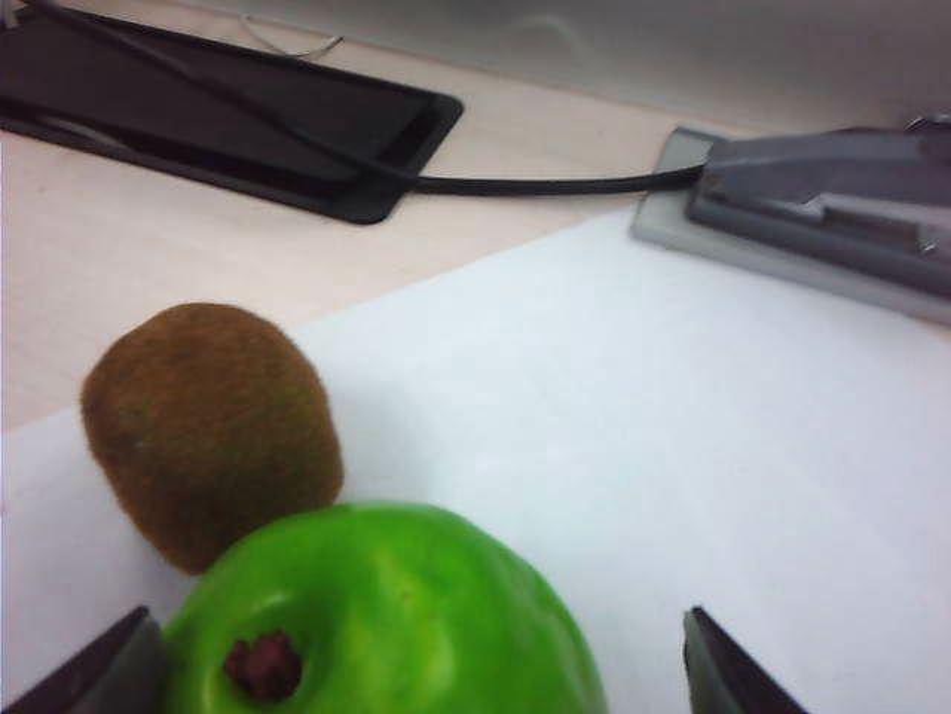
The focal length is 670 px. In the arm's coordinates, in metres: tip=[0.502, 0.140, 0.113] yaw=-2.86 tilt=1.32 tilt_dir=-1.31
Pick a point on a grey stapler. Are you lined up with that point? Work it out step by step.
Grey stapler: pixel (840, 211)
Where the gripper would land if lowered vertically: (420, 624)
Offset right in the picture ≈ 0.149 m
Offset up in the picture ≈ 0.191 m
Picture right, in the arm's axes = (cos(yaw), sin(yaw)) = (cos(-2.86), sin(-2.86)) = (-0.961, -0.278)
Picture up, in the arm's axes = (-sin(yaw), cos(yaw)) = (0.278, -0.961)
Move = offset right × picture right + offset up × picture up = 0.149 × (-0.961, -0.278) + 0.191 × (0.278, -0.961) = (-0.090, -0.225) m
Goal = tip + move = (0.502, 0.140) + (-0.090, -0.225) = (0.412, -0.085) m
Distance to move = √((-0.090)² + (-0.225)²) = 0.242 m
Lined up (within 0.02 m)? 0.242 ≥ 0.02, so no
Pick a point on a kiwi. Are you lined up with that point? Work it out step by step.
Kiwi: pixel (213, 438)
Where the gripper would land if lowered vertically: (420, 624)
Offset right in the picture ≈ -0.050 m
Offset up in the picture ≈ 0.050 m
Picture right, in the arm's axes = (cos(yaw), sin(yaw)) = (cos(-2.86), sin(-2.86)) = (-0.961, -0.278)
Picture up, in the arm's axes = (-sin(yaw), cos(yaw)) = (0.278, -0.961)
Move = offset right × picture right + offset up × picture up = -0.050 × (-0.961, -0.278) + 0.050 × (0.278, -0.961) = (0.062, -0.034) m
Goal = tip + move = (0.502, 0.140) + (0.062, -0.034) = (0.564, 0.106) m
Distance to move = √(0.062² + (-0.034)²) = 0.071 m
Lined up (within 0.02 m)? 0.071 ≥ 0.02, so no
